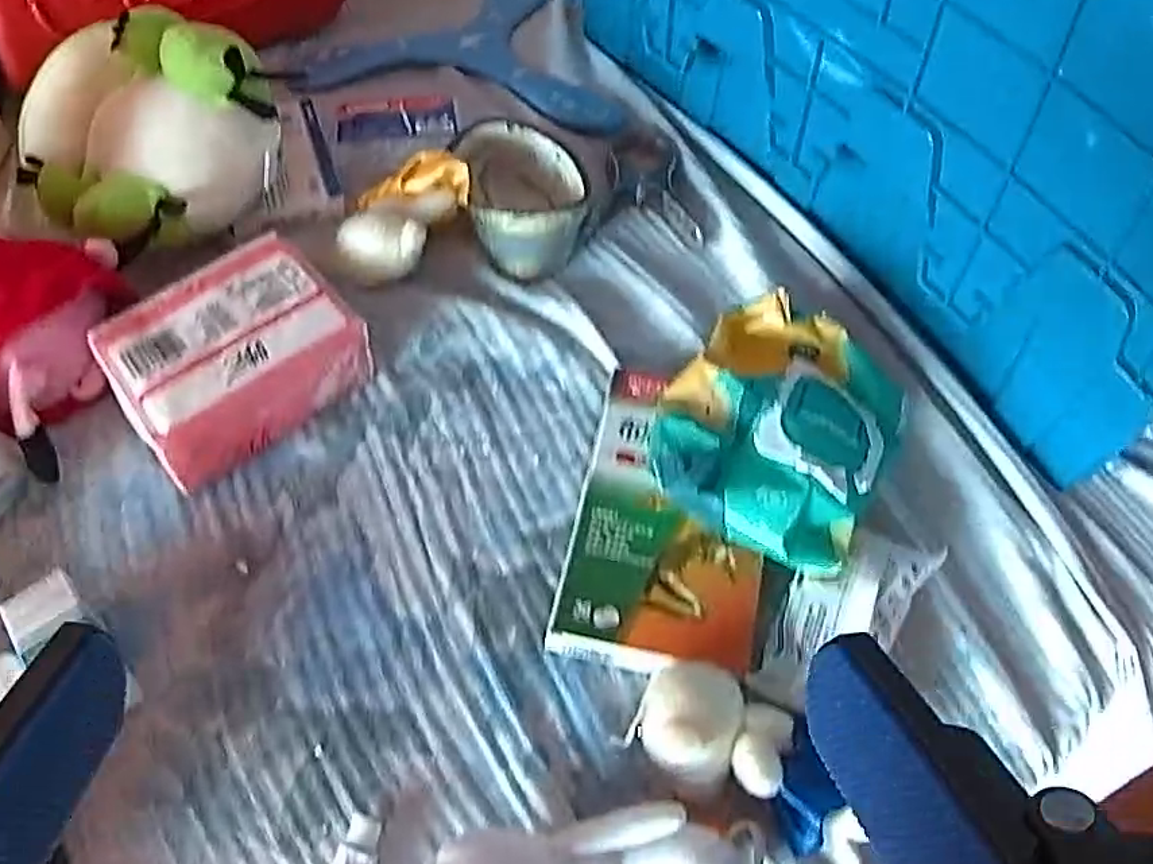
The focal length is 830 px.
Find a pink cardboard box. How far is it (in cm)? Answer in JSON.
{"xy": [231, 345], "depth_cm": 38.2}
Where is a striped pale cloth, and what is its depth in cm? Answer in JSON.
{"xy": [325, 508], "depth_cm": 38.7}
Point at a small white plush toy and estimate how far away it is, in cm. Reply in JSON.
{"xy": [695, 719], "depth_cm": 27.7}
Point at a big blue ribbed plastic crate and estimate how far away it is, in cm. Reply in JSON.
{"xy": [932, 50], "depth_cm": 29.6}
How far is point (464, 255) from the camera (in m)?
0.475
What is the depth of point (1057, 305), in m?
0.295
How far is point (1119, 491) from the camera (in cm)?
37.0
